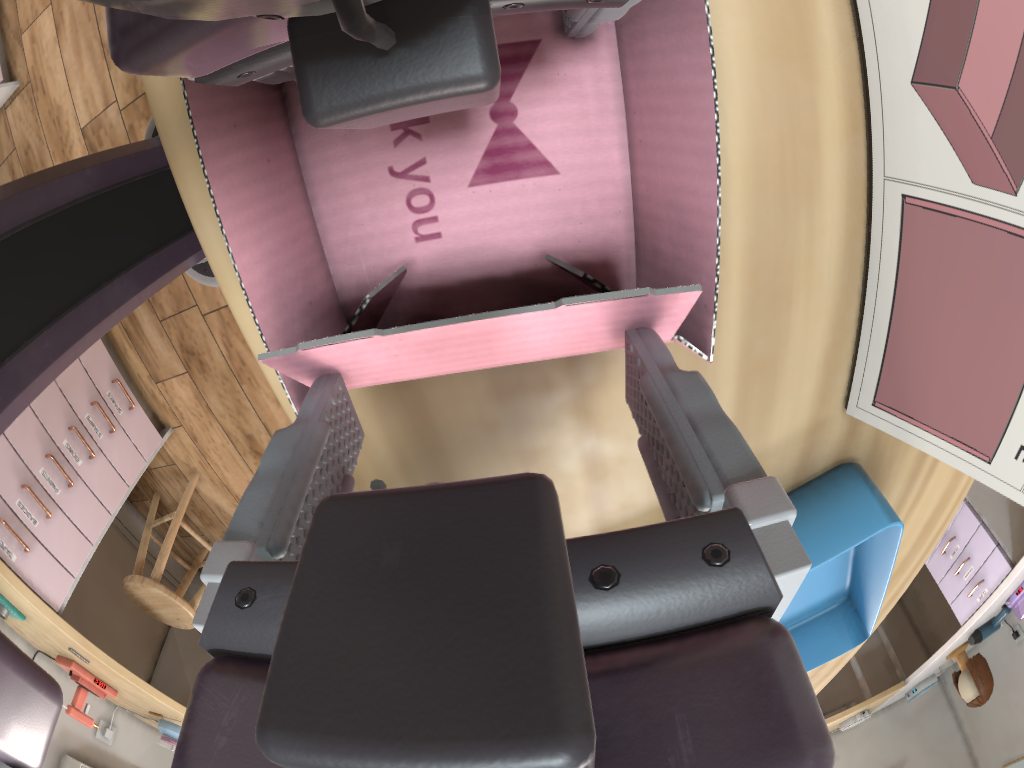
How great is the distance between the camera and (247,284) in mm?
156

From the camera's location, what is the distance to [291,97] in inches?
6.21

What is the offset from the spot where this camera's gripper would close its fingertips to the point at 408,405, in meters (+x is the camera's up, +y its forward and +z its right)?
(-0.011, 0.092, -0.047)

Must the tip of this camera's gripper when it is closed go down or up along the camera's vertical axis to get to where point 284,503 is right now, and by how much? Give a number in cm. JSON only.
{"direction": "down", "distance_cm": 2.8}

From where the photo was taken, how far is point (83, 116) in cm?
71.1

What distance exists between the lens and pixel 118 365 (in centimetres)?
110.7

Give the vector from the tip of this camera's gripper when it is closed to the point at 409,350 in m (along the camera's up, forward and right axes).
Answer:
(0.011, -0.017, -0.023)

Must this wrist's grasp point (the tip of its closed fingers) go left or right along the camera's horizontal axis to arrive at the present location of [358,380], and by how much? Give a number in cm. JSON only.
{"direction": "left", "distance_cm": 4.8}

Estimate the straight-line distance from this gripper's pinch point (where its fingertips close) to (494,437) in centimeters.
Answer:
11.0

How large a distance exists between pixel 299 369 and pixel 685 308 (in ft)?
0.407

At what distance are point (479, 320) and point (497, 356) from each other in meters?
0.037

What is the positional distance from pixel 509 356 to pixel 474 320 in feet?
0.131

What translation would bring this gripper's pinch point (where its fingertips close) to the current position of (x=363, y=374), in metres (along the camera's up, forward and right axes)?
(0.004, 0.002, -0.043)

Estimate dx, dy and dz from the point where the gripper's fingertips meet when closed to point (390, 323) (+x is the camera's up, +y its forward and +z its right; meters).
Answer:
(0.030, 0.062, -0.050)

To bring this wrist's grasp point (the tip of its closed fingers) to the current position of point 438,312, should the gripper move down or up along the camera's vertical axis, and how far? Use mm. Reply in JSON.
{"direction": "up", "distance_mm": 34}

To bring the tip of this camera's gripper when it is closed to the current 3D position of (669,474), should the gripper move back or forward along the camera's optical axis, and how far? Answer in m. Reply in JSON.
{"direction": "back", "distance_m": 0.044}

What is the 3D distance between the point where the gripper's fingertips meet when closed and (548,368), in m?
0.087

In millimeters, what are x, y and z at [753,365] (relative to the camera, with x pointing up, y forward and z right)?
(11, 245, 138)

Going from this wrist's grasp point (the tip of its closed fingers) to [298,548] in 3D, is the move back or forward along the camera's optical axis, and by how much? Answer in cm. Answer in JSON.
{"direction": "back", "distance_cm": 5.4}

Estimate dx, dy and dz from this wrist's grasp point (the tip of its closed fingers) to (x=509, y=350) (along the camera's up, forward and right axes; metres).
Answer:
(0.012, -0.002, 0.008)
